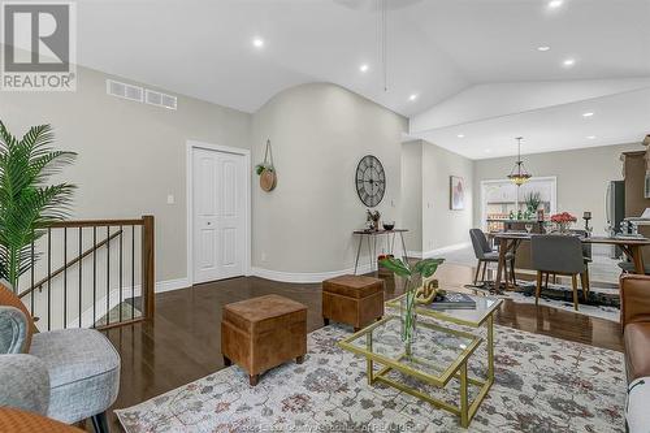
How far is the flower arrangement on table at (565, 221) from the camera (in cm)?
419.1
